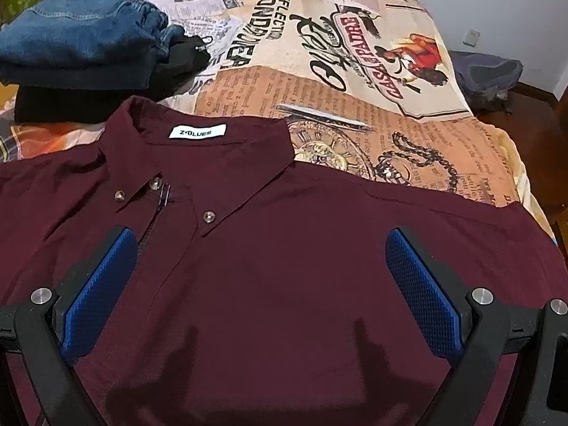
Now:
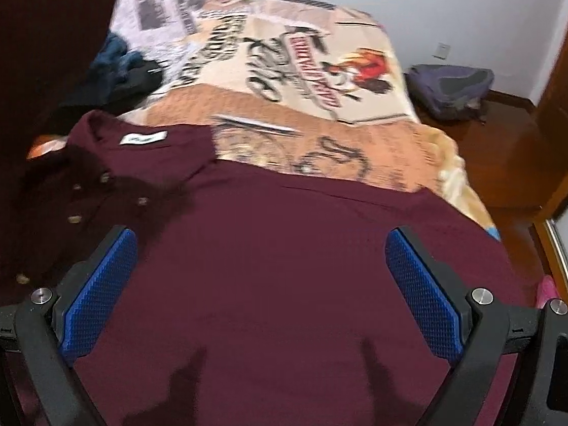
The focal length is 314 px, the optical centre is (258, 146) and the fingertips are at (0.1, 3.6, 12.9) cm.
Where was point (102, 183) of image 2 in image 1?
[152, 187]
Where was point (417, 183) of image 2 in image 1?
[505, 196]
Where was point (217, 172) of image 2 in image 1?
[300, 178]
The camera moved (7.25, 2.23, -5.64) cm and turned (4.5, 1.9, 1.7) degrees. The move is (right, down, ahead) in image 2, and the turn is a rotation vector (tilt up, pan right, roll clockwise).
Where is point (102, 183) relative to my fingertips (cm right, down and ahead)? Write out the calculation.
In image 1: (152, 187)
Lens distortion: too large to triangulate
Estimated depth: about 31.9 cm
Right of the camera: about -17.4 cm
Down from the camera: about 4.1 cm
From the fingertips = (right, down, depth) - fingertips = (-17.4, 4.1, 31.9) - (0.1, 3.6, 12.9) = (-17.5, 0.5, 19.0) cm
Is that point where the fingertips would close? no
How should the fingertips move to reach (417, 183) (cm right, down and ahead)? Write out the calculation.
In image 1: (505, 196)
Lens distortion: too large to triangulate
Estimated depth: about 31.2 cm
Right of the camera: about 17.5 cm
Down from the camera: about 4.1 cm
From the fingertips = (right, down, depth) - fingertips = (17.5, 4.1, 31.2) - (0.1, 3.6, 12.9) = (17.4, 0.5, 18.3) cm
Is that point where the fingertips would close? no
